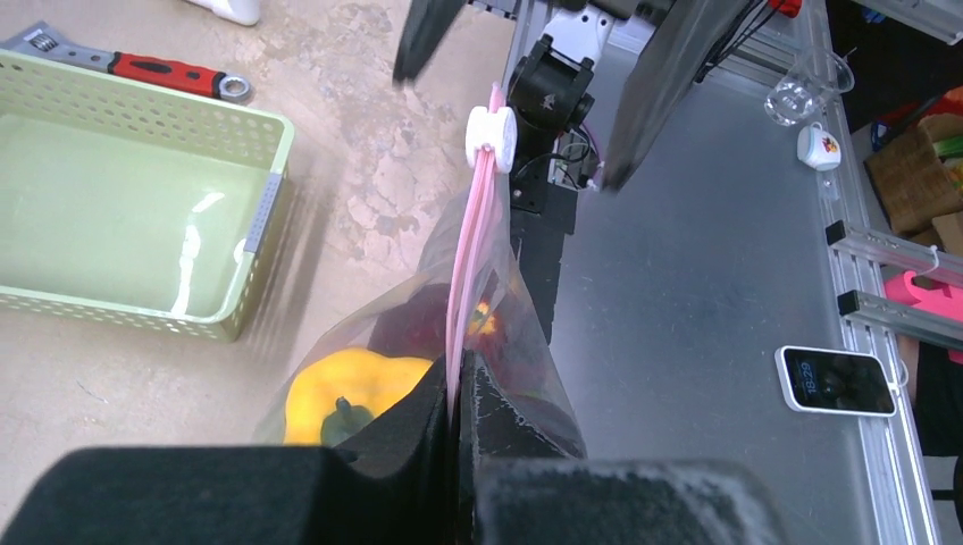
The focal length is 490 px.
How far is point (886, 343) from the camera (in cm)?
64.9
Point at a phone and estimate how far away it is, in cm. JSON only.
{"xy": [834, 380], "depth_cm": 58.2}
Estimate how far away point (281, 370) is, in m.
0.44
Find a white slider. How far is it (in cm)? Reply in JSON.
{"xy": [493, 130], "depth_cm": 11.7}
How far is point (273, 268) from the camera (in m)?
0.48
